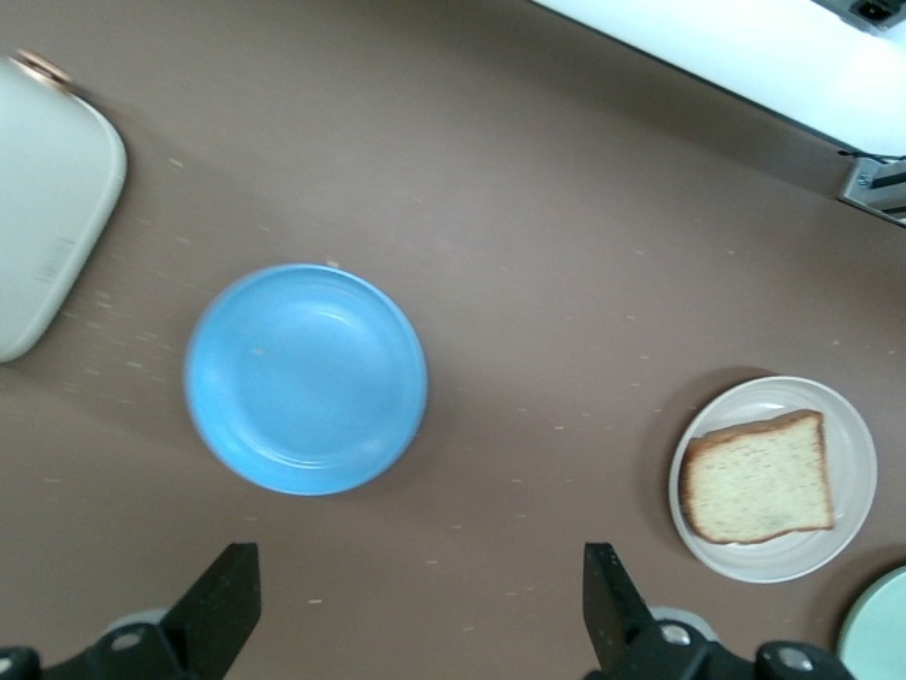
how far from the blue plate at (306,376) are the gripper tips right now -> Around 341mm, I'd say.
How far must the end effector move forward until its tips are level with the slice at (753,478)? -> The slice at (753,478): 335mm.
Which side would I find the slice at (753,478) on relative to my fingers, left or right? -> It's right for the slice at (753,478).
